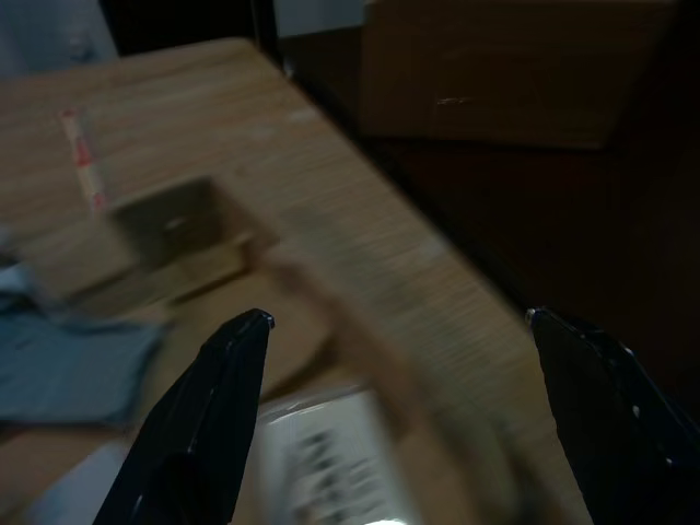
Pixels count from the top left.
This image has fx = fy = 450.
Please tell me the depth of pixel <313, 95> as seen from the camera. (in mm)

Approximately 419mm.

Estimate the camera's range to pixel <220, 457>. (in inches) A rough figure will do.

3in or so.

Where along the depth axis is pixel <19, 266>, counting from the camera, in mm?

Somewhere near 207mm.

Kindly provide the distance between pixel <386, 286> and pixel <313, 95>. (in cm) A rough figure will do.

That's roughly 25cm.

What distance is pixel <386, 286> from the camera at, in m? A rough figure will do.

Roughly 0.24m from the viewpoint.

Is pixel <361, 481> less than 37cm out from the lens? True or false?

True

